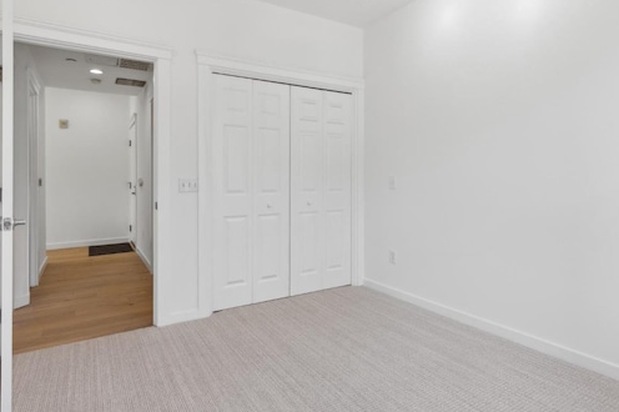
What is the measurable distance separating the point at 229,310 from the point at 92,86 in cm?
374

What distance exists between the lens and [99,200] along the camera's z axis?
20.2 ft

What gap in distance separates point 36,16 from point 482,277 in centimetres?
359

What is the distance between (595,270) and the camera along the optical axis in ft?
7.30

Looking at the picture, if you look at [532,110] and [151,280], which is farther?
[151,280]

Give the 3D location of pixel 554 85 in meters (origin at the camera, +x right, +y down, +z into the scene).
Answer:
(1.55, -0.76, 2.32)

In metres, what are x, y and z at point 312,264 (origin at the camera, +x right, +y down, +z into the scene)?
(0.03, 0.56, 3.72)

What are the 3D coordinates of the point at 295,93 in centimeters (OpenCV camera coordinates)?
(-14, -108, 348)

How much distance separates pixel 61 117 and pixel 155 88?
13.3 feet

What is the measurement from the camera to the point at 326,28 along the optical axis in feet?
11.7

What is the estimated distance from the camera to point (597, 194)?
2.18m

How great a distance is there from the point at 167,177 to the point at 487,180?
2.40 meters

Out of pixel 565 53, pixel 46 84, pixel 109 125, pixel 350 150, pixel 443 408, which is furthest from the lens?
pixel 109 125

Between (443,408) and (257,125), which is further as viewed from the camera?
(257,125)

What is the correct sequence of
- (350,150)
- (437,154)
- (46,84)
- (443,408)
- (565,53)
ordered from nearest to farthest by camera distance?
(443,408) < (565,53) < (437,154) < (350,150) < (46,84)

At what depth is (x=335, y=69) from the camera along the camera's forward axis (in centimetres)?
365

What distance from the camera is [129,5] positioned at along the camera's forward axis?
265cm

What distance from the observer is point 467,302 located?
9.71 feet

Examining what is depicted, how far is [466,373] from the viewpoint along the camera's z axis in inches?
87.8

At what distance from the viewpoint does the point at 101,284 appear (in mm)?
4119

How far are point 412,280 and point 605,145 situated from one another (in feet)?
5.90

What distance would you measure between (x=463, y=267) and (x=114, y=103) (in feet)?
19.4

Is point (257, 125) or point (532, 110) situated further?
point (257, 125)
